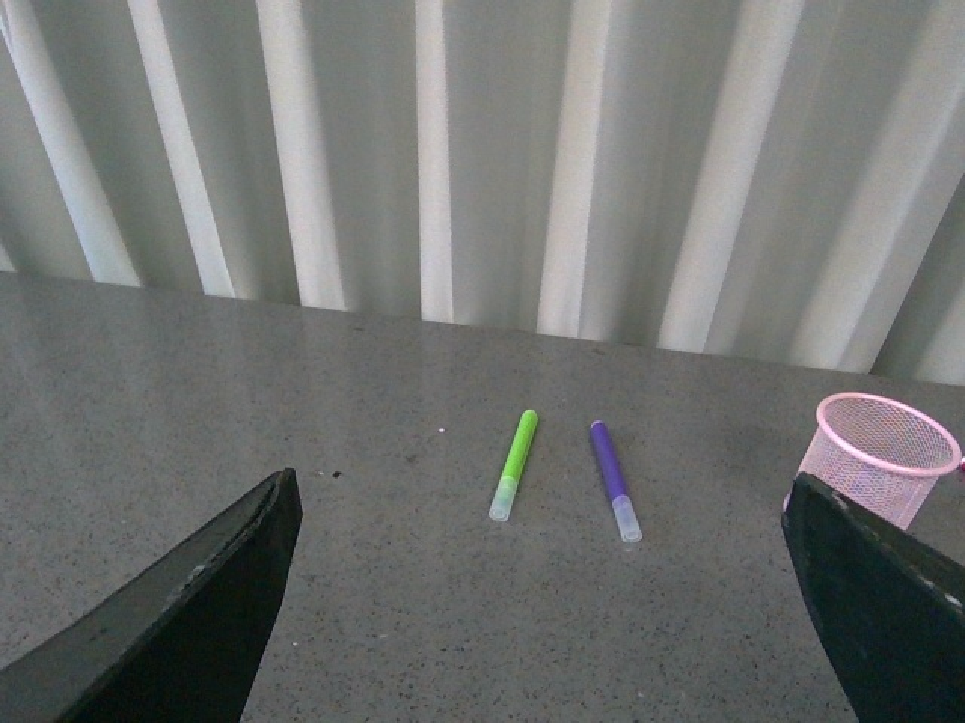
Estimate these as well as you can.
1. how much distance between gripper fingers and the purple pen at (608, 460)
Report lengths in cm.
42.1 centimeters.
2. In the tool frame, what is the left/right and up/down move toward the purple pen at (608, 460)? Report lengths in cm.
Right 9.8 centimeters / down 25.0 centimeters.
